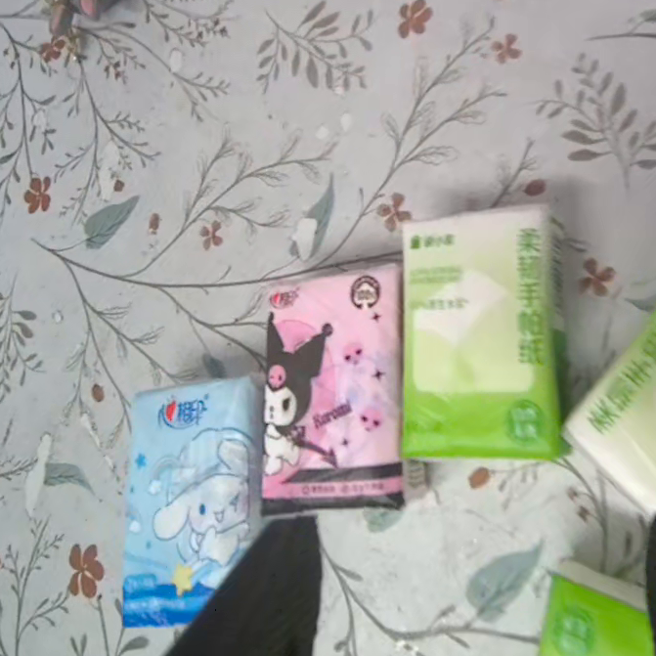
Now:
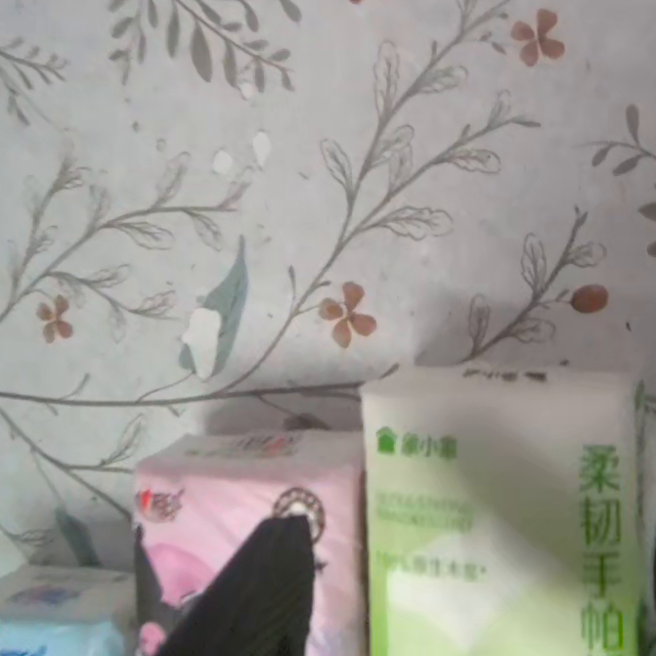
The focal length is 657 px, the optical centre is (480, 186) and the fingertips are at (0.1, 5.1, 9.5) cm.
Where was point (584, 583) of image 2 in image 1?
[519, 299]
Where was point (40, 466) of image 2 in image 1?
[194, 328]
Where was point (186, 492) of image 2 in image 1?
[301, 288]
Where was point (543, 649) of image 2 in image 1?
[498, 339]
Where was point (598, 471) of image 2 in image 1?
[527, 242]
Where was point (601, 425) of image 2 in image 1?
[530, 221]
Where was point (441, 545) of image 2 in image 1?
[444, 291]
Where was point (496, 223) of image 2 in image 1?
[482, 151]
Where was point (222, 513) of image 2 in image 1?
[322, 296]
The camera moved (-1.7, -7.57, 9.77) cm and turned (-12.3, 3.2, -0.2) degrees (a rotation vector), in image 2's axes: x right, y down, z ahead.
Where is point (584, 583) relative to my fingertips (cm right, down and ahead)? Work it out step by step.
Same point in image 1: (519, 299)
Lens distortion: small
With the camera's turn undone = (519, 299) rotated by (12.3, -3.2, 0.2) degrees = (482, 157)
Shift in y = 157 - 583 = -426 px
Pixels from centre = 157 - 186 = -29 px
Depth = (focal length * move down - pixels from centre * move ahead) / shift = (657 * (-7.57) - (-29) * 9.77) / (-426) = (-4973.49 - (-283.33)) / (-426) = -4690.16 / (-426) = 11.0 cm
Right of the camera ≈ 1.7 cm
Down from the camera ≈ 6.2 cm
From the fingertips = (right, down, depth) - fingertips = (1.7, 6.2, 11.0) - (0.1, 5.1, 9.5) = (1.6, 1.1, 1.5) cm
Between the fingers? maybe
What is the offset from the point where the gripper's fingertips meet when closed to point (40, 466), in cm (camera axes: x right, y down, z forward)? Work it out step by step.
Same point in image 1: (194, 328)
Lens distortion: small
With the camera's turn undone = (194, 328) rotated by (12.3, -3.2, 0.2) degrees = (156, 186)
Shift in y = 186 - 466 = -280 px
Pixels from centre = 186 - 186 = 0 px
Depth = (focal length * move down - pixels from centre * move ahead) / shift = (657 * (-7.57) - 0 * 9.77) / (-280) = (-4973.49 - 0) / (-280) = -4973.49 / (-280) = 17.8 cm
Right of the camera ≈ -11.9 cm
Down from the camera ≈ 7.1 cm
From the fingertips = (right, down, depth) - fingertips = (-11.9, 7.1, 17.8) - (0.1, 5.1, 9.5) = (-12.0, 2.0, 8.3) cm
Between the fingers? no
